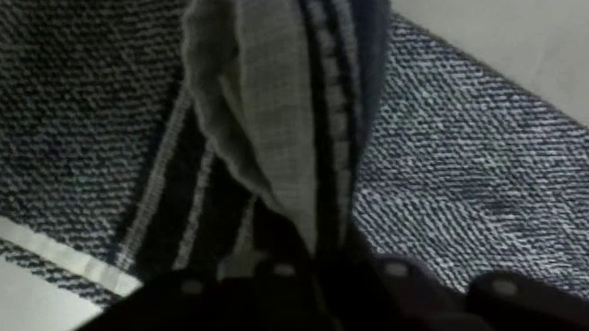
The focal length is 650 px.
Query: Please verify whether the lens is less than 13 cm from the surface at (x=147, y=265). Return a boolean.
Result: false
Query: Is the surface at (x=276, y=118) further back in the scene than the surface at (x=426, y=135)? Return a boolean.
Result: false
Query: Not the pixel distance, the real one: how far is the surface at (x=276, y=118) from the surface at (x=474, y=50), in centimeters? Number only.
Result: 20.6
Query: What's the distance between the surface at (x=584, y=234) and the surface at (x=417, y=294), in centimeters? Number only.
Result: 25.6
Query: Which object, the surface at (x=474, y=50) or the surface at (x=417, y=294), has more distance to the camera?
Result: surface at (x=474, y=50)
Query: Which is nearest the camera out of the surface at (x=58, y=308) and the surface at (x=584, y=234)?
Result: surface at (x=58, y=308)
